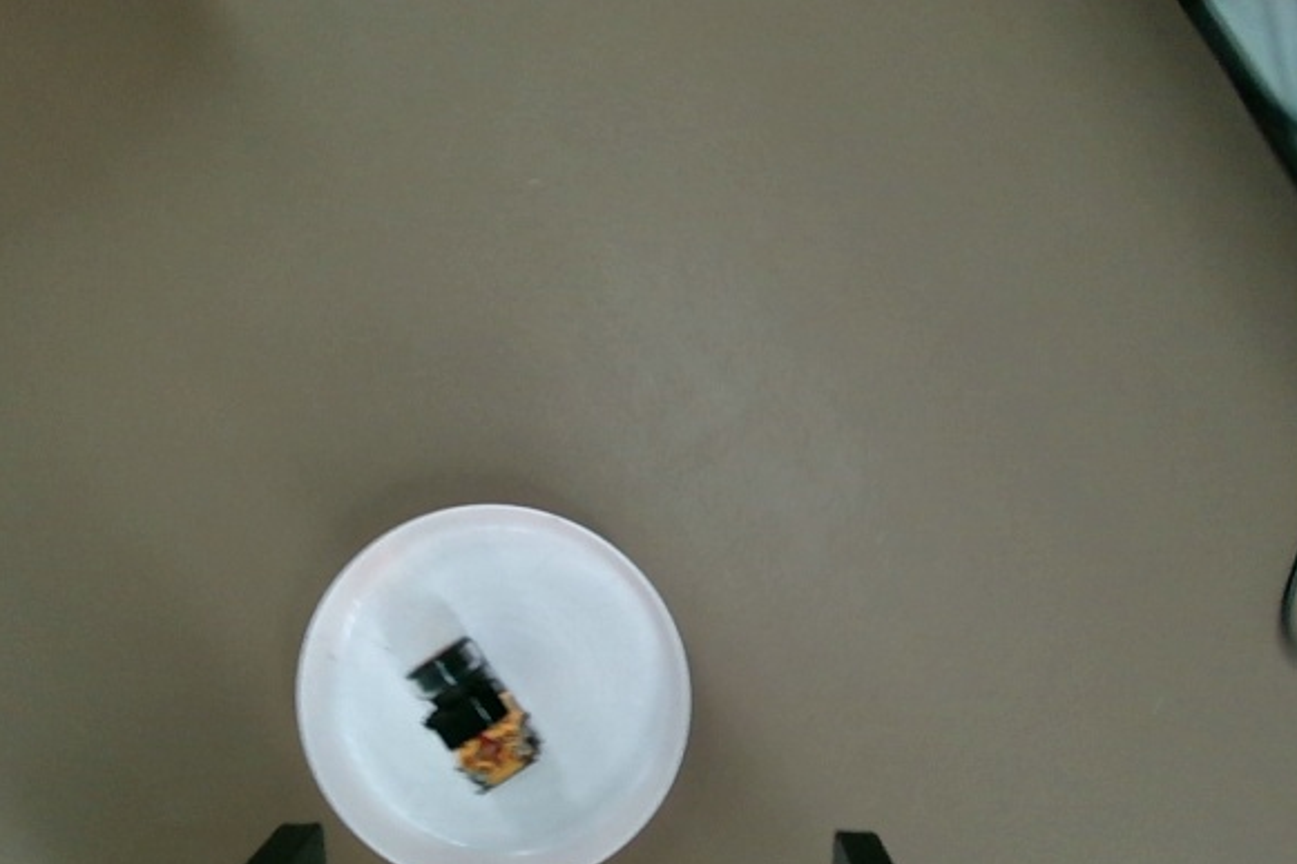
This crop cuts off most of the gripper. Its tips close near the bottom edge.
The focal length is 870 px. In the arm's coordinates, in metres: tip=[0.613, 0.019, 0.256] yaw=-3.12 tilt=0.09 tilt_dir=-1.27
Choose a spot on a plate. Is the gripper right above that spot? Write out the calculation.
Plate: pixel (577, 632)
Spot straight below the gripper: (629, 644)
Gap right in the image ≈ -0.026 m
Gap up in the image ≈ 0.006 m
Image right, in the arm's axes = (cos(yaw), sin(yaw)) = (cos(-3.12), sin(-3.12)) = (-1.000, -0.022)
Image up, in the arm's axes = (-sin(yaw), cos(yaw)) = (0.022, -1.000)
Move = gap right · image right + gap up · image up = -0.026 · (-1.000, -0.022) + 0.006 · (0.022, -1.000) = (0.026, -0.005) m
Target = tip + move = (0.613, 0.019) + (0.026, -0.005) = (0.639, 0.014) m
Distance to move = √(0.026² + (-0.005)²) = 0.026 m
Lined up (within 0.02 m)? 0.026 ≥ 0.02, so no
